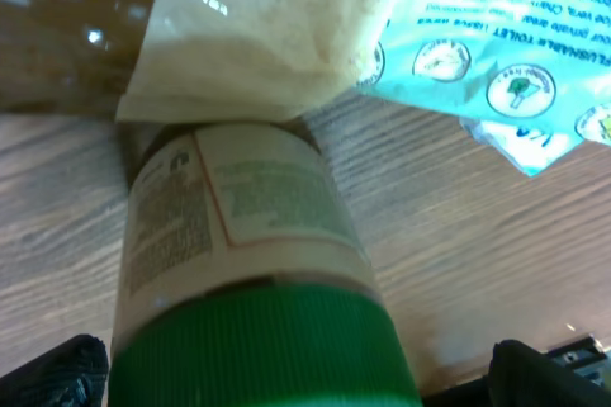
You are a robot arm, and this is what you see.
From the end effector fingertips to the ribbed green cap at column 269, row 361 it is 2.9 cm.
